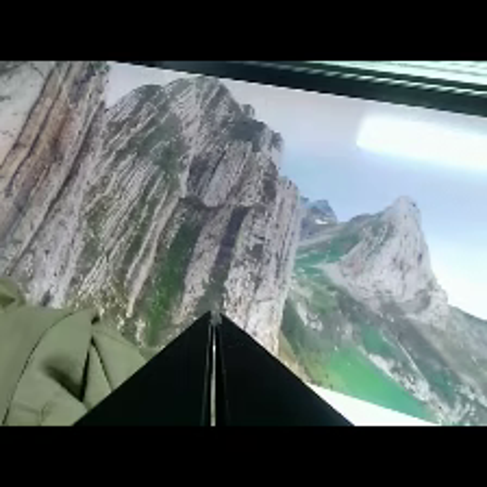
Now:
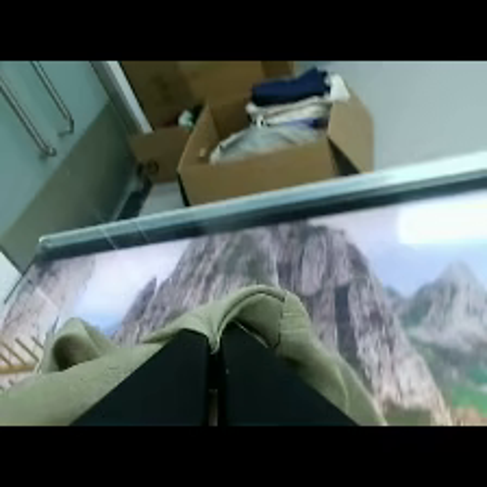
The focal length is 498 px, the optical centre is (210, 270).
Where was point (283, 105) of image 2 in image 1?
out of view
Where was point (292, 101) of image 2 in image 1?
out of view
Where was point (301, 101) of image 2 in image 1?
out of view
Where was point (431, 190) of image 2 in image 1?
[418, 96]
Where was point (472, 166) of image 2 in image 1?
out of view
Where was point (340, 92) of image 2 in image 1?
out of view
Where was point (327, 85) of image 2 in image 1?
out of view
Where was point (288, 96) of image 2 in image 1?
out of view
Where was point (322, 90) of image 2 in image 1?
out of view
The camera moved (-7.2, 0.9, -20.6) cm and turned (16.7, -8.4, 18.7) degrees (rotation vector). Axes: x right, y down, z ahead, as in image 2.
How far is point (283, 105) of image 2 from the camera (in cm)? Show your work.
In image 1: out of view, so can't triangulate
Estimated depth: about 180.6 cm
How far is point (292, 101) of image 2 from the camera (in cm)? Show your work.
In image 1: out of view, so can't triangulate
Estimated depth: about 179.1 cm
